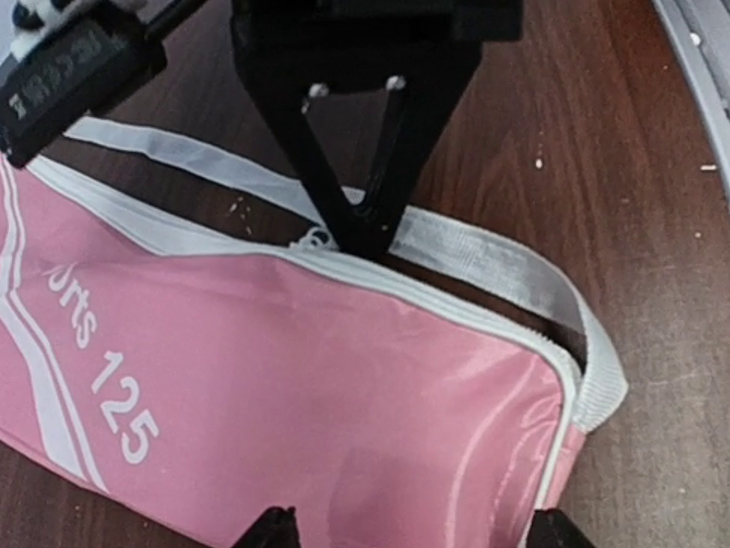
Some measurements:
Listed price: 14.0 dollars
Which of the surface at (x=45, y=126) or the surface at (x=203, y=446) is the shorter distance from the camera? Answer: That would be the surface at (x=45, y=126).
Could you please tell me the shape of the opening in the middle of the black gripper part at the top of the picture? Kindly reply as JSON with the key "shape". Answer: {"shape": "triangle"}
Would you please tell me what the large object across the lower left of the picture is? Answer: It is a pink zippered bag with white trim.
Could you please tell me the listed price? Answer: 14.0 dollars
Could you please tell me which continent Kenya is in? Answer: Kenya is in Africa.
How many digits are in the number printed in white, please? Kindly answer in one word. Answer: Three
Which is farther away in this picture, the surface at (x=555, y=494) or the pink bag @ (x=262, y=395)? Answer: the pink bag @ (x=262, y=395)
